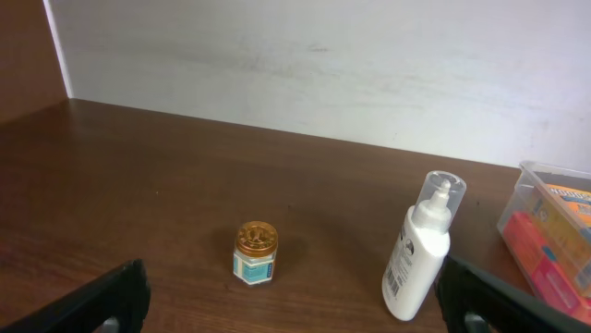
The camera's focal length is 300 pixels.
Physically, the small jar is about 6.0 cm in length.
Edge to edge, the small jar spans 3.8 cm.
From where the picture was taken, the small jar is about 26.8 cm away.
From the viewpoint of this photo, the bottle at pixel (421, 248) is 23.1 cm away.
